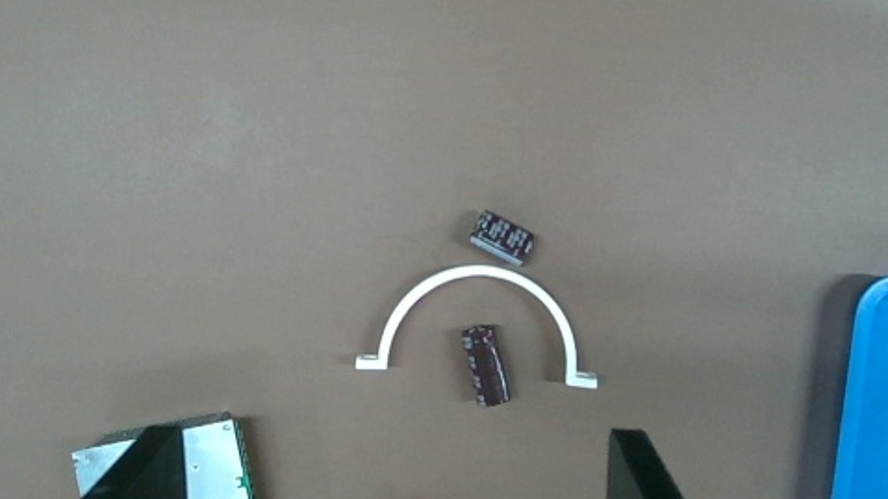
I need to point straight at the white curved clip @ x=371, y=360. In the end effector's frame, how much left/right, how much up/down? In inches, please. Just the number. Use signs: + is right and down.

[-1.9, 4.4]

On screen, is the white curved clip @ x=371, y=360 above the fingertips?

yes

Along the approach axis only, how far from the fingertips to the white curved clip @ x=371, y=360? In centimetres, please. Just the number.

42.9

